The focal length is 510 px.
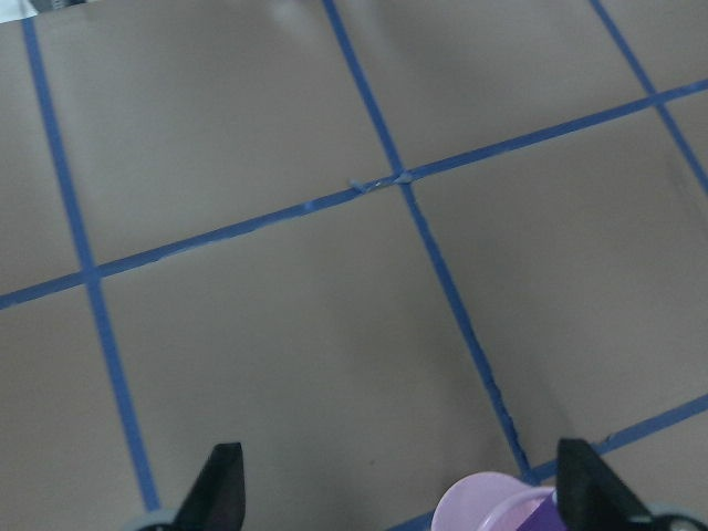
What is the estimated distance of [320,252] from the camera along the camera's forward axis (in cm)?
38.7

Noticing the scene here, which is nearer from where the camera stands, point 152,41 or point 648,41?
point 152,41

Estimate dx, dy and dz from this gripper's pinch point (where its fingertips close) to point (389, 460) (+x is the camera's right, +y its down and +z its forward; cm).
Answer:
(1.0, 7.5, 19.0)

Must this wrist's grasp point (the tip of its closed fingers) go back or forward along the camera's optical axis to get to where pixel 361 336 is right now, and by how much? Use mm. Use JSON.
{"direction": "forward", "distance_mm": 212}

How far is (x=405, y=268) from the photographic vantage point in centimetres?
38.8

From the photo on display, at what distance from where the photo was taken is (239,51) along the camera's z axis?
430mm

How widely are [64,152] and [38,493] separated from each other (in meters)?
0.24

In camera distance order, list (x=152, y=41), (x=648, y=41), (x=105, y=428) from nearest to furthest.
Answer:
(x=105, y=428)
(x=152, y=41)
(x=648, y=41)

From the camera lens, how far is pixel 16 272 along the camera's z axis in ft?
1.21

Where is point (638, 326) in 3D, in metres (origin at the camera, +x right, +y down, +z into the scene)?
(0.214, 0.045, 0.389)

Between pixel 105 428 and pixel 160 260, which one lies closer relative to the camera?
pixel 105 428

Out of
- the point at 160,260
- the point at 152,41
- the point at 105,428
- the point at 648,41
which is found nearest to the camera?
the point at 105,428

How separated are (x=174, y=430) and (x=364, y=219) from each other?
0.20 m

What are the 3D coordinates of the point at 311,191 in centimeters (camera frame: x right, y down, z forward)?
(-3.6, -5.9, 40.0)

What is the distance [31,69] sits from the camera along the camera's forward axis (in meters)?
0.41

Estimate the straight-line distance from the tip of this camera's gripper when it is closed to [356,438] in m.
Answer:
0.20

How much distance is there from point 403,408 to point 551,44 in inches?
13.46

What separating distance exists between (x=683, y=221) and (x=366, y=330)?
0.27m

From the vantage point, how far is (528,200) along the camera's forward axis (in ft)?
1.35

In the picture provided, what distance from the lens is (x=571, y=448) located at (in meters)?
0.14

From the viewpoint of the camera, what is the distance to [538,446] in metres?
0.36

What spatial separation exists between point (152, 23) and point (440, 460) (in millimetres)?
417

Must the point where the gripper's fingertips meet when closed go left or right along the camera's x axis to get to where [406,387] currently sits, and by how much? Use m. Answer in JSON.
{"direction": "right", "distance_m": 0.023}

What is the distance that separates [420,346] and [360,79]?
0.23m

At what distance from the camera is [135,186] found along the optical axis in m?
0.39

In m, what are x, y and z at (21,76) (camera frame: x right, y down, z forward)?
(-0.269, -0.153, 0.410)

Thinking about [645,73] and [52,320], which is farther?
[645,73]
